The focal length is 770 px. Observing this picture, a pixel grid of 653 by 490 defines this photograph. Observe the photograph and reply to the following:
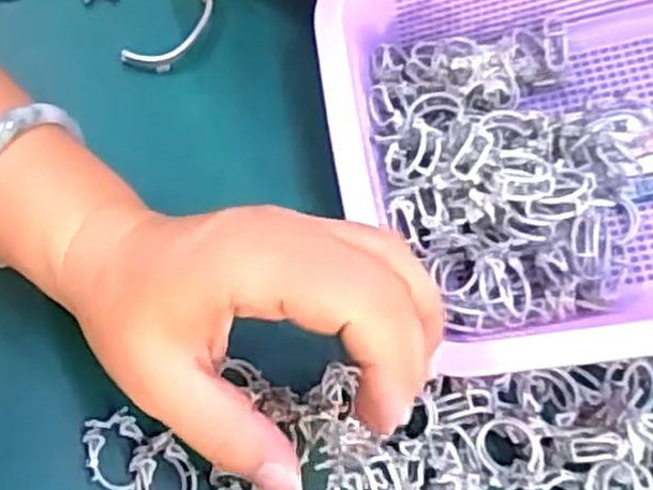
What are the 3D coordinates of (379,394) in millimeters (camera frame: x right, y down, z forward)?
(13, 42, 222)

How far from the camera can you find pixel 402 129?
1.137 ft

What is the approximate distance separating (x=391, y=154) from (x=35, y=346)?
0.571 ft

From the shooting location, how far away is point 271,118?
15.33 inches

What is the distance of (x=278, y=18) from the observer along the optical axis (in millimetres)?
391

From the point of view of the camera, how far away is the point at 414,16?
378 millimetres

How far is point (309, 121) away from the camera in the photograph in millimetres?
391

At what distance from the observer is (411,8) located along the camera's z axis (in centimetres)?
37.4

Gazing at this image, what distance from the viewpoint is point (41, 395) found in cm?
30.6

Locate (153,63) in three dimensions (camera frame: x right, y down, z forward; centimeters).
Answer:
(-8.5, -8.8, 36.2)

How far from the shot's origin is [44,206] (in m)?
0.253

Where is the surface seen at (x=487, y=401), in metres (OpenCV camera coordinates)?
(0.063, 0.066, 0.339)

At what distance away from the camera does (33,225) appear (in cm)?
25.2

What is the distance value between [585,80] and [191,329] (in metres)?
0.251
